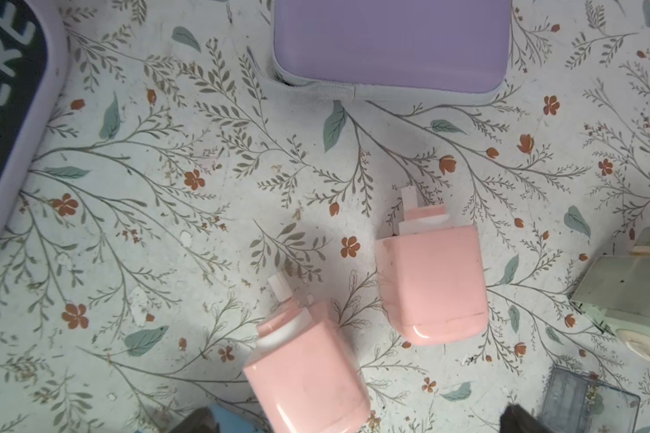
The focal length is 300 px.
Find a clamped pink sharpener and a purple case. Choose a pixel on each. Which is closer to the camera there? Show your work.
Clamped pink sharpener: pixel (432, 284), depth ~ 16.7 cm
Purple case: pixel (400, 44), depth ~ 19.6 cm
Depths: 16.7 < 19.6
Closer to the camera: clamped pink sharpener
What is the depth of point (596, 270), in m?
0.25
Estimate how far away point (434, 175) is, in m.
0.25
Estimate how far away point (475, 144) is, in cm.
25.0
